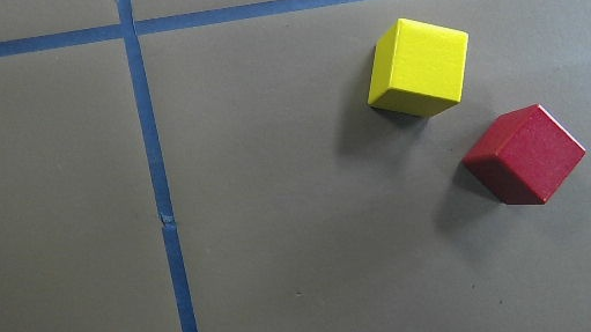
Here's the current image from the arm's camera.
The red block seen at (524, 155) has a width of 6.4 cm.
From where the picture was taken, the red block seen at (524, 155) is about 35.5 cm away.
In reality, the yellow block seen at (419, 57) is 6.1 cm wide.
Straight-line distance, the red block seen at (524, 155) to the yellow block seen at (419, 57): 9.5 cm.
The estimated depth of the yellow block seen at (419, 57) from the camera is 35.0 cm.
